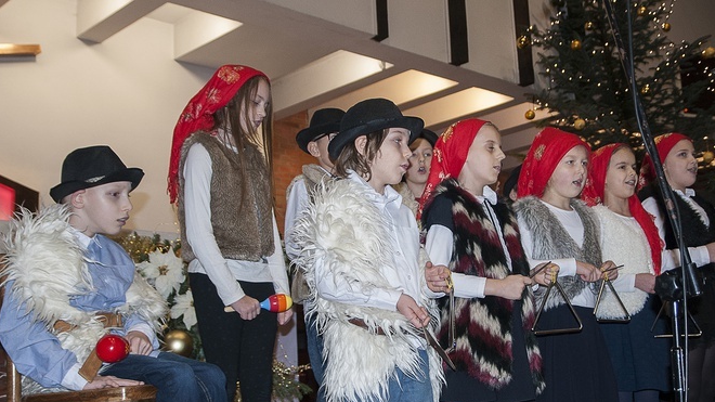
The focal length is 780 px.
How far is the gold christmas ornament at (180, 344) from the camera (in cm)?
344.3
